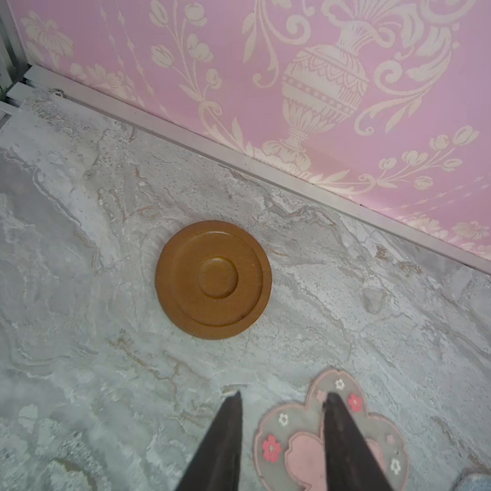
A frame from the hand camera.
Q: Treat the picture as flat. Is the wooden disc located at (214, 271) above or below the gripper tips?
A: Above
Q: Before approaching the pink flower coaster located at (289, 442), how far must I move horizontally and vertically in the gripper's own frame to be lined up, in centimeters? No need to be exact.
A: Right 1 centimeter, then down 19 centimeters
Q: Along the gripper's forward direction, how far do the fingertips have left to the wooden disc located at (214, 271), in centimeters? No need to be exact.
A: 20 centimeters
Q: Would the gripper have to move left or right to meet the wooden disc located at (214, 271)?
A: Left
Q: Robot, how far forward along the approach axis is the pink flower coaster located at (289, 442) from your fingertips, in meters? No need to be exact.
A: 0.11 meters
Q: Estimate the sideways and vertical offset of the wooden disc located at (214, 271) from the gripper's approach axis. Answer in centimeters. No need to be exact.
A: Left 6 centimeters; down 8 centimeters
